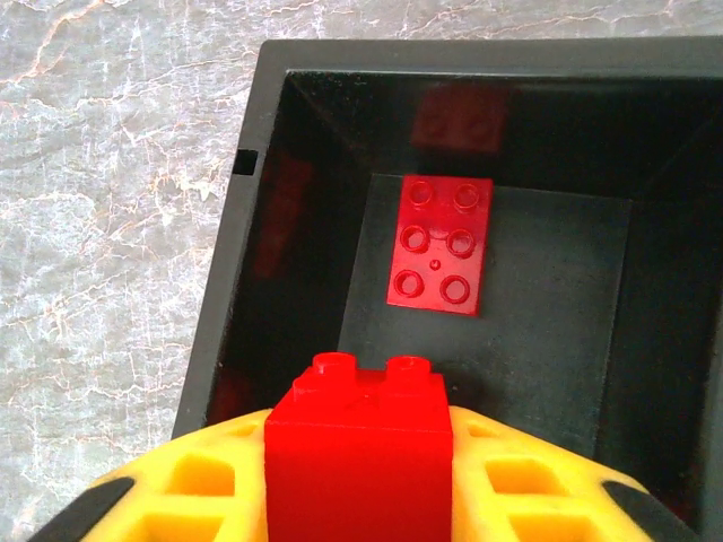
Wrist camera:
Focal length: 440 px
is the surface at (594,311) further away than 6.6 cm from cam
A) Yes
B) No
A
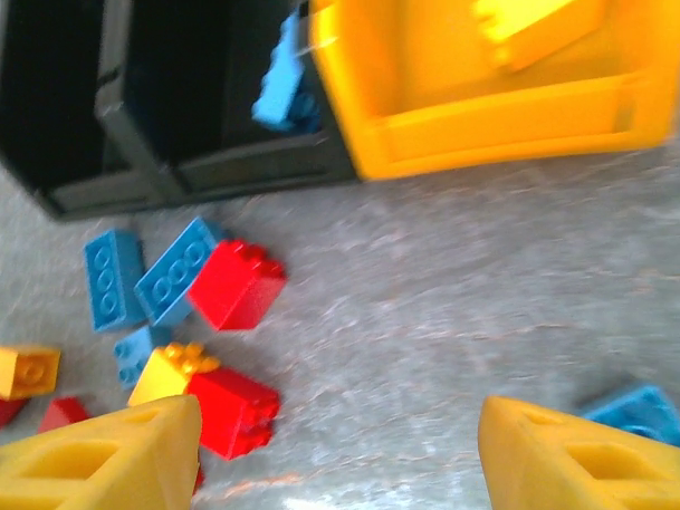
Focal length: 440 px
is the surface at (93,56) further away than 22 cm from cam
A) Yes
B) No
A
